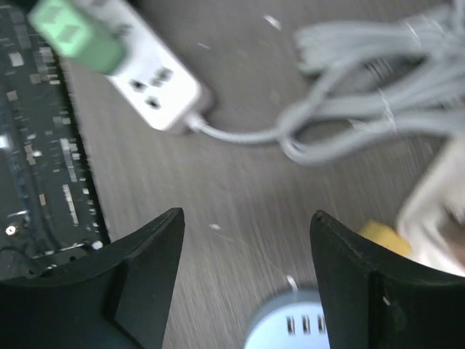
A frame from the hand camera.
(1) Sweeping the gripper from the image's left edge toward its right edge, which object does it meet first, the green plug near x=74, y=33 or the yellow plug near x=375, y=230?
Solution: the green plug
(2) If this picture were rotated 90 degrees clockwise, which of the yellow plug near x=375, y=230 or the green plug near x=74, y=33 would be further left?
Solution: the yellow plug
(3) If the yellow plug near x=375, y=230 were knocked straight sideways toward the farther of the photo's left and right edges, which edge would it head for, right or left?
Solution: left
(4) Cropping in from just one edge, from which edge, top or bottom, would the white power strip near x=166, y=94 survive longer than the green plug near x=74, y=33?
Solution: top
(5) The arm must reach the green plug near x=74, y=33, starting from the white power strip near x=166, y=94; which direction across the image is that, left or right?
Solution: left
